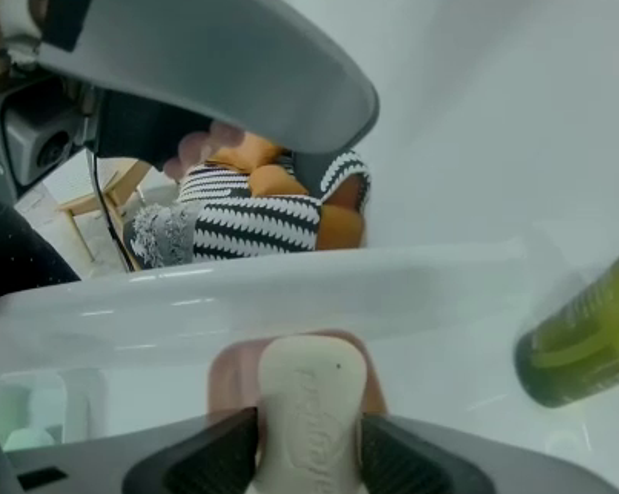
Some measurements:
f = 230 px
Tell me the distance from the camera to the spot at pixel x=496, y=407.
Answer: Roughly 9.6 centimeters.
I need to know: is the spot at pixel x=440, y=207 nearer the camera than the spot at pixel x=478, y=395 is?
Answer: no
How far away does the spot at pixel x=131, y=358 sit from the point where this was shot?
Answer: 10.6 centimeters.
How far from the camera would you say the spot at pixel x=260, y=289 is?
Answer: Maybe 12.9 centimeters.
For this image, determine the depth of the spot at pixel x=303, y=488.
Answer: About 6.7 centimeters.
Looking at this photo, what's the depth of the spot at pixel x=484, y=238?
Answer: Somewhere near 24.1 centimeters.
